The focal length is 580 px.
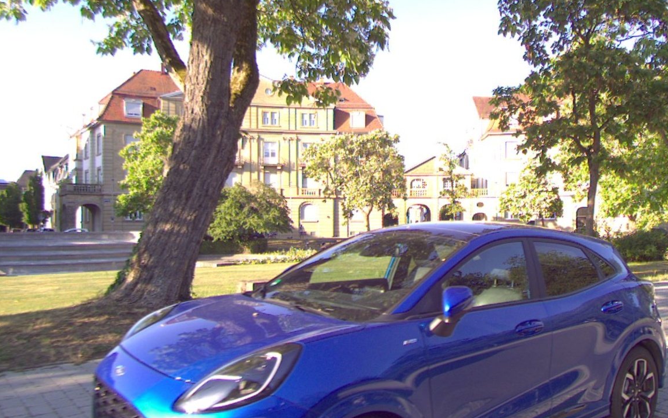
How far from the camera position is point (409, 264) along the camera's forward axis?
4.67m

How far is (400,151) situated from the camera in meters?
59.6

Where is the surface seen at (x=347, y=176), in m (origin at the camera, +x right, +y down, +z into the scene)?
(1.46, -3.27, 60.17)

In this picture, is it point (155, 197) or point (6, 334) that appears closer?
point (6, 334)

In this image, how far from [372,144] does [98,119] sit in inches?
1379

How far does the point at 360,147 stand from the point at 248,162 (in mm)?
20405

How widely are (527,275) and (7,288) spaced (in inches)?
884

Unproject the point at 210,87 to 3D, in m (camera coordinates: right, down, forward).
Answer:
(-1.70, -1.63, 8.24)

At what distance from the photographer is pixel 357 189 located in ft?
193

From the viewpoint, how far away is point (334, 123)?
264 feet

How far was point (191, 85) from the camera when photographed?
8244 millimetres

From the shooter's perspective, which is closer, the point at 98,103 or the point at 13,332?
the point at 13,332

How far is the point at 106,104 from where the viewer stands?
7367 cm

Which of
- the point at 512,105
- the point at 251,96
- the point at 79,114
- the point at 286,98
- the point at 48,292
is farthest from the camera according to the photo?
the point at 79,114

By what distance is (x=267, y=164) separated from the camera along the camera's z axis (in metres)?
79.0

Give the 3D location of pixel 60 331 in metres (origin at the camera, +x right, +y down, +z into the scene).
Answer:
(-3.10, 1.34, 6.76)

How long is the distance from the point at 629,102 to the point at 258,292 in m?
14.9

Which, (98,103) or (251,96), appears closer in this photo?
(251,96)

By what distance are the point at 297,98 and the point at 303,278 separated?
8385 millimetres

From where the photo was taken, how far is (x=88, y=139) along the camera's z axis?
252ft

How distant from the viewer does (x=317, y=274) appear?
3.90m

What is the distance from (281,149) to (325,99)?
2692 inches

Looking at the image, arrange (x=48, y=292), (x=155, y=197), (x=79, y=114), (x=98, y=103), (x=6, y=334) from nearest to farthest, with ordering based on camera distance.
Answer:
(x=6, y=334), (x=155, y=197), (x=48, y=292), (x=98, y=103), (x=79, y=114)
